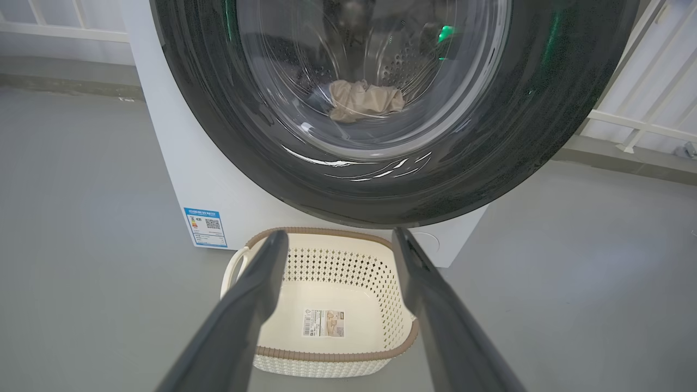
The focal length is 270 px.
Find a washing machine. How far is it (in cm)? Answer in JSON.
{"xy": [356, 115], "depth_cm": 46.0}
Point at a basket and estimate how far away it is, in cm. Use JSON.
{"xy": [340, 286], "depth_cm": 56.6}
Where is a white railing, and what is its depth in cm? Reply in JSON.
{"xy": [115, 36], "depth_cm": 95.0}
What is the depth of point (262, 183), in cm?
40.5
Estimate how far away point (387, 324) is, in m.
0.487
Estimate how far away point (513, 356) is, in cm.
49.3
